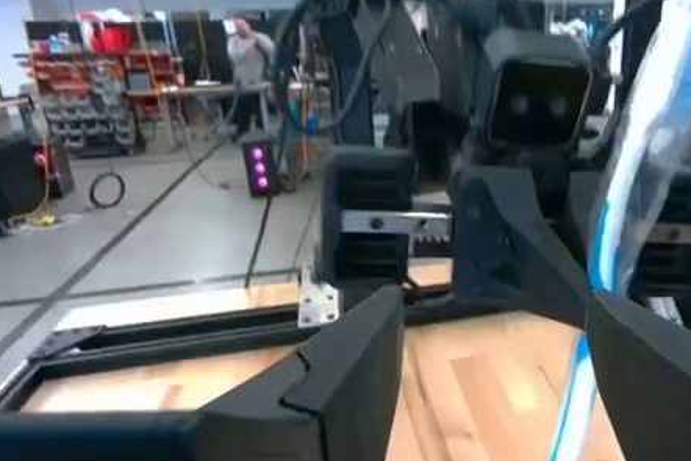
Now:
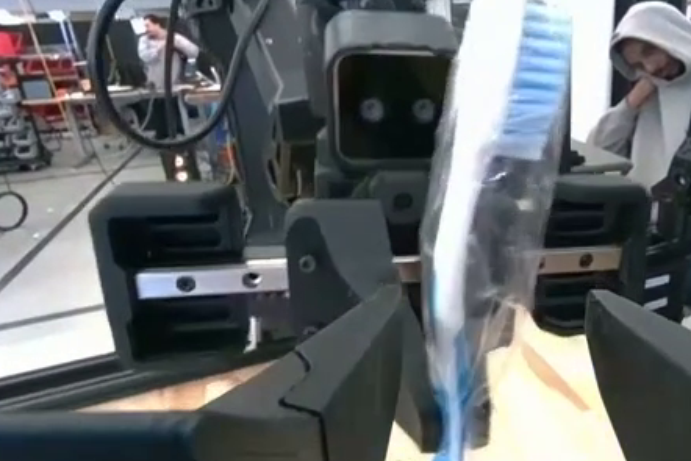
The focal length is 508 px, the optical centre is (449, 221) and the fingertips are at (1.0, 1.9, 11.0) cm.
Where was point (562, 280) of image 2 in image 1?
[653, 252]
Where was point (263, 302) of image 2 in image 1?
[418, 247]
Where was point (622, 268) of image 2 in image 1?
out of view
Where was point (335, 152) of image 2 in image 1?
[486, 135]
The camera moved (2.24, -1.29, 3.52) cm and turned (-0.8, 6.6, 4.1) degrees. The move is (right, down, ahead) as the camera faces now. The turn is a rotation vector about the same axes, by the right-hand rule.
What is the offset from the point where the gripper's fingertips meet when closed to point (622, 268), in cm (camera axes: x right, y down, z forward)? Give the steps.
Same point in image 1: out of view, so can't triangulate
Estimated depth ~ 19.6 cm
Right of the camera = (x - centre x) * depth / focal length = (622 - 449) * 19.6 / 508 = 6.7 cm
Down from the camera = (y - centre y) * depth / focal length = (268 - 221) * 19.6 / 508 = 1.8 cm
Offset = (right, down, depth) - fingertips = (6.7, 1.8, 19.6) - (1.0, 1.9, 11.0) = (5.7, -0.1, 8.6) cm
Is that point where the fingertips would close? no
